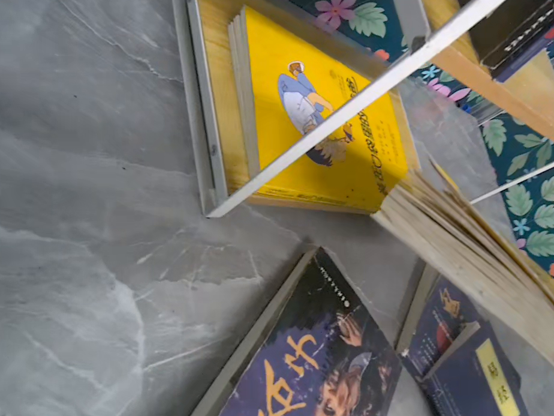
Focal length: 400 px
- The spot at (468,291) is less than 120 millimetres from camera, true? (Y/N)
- N
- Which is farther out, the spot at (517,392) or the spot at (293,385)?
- the spot at (517,392)
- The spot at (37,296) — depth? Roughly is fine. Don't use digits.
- two hundred forty millimetres
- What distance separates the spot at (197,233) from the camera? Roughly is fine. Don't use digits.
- three hundred eleven millimetres
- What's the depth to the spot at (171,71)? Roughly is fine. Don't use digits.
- three hundred fifty-one millimetres
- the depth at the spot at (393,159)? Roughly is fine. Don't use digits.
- four hundred twenty-two millimetres
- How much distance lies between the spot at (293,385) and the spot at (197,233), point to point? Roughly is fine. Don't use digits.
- one hundred twenty-four millimetres
